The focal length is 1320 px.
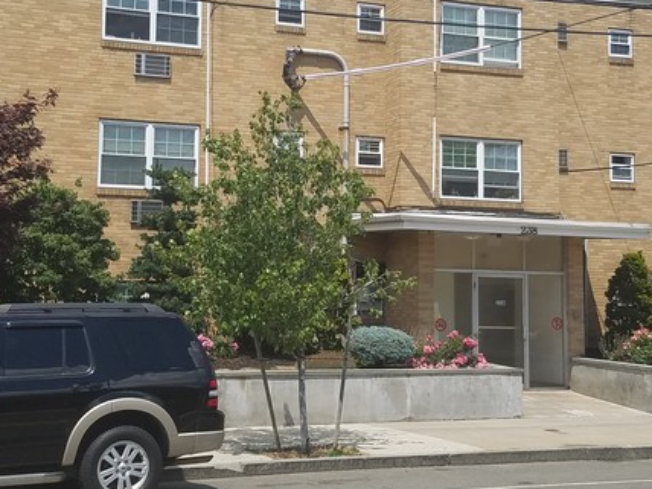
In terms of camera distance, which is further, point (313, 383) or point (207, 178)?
point (207, 178)

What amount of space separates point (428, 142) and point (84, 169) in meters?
6.46

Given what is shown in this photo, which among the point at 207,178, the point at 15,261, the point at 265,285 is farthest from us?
the point at 207,178

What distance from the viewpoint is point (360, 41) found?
25.8 metres

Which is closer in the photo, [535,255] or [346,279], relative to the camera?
[346,279]

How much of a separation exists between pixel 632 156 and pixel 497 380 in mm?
8616

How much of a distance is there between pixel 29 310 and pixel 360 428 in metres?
8.14

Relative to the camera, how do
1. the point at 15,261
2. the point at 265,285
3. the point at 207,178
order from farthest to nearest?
the point at 207,178 > the point at 15,261 > the point at 265,285

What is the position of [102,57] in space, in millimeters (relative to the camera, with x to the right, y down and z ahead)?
(-4083, -3427, 24078)

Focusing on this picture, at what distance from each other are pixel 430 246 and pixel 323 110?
3410 millimetres

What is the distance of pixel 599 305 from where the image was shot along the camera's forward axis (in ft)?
90.1

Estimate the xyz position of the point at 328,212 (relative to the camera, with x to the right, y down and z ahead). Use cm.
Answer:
(3, -40, 1625)

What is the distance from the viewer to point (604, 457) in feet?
57.1

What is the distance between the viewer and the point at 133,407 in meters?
12.3

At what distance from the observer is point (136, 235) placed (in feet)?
78.7

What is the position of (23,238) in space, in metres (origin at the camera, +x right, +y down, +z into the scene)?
(-4.49, -0.10, 19.82)

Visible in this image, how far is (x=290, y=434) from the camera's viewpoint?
18224 mm

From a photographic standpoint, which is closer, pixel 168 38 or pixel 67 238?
pixel 67 238

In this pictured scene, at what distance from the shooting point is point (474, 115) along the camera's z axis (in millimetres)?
25501

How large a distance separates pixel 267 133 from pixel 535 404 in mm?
9435

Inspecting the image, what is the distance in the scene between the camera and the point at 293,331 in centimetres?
1598

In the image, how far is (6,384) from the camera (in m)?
11.8

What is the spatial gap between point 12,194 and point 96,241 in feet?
11.3
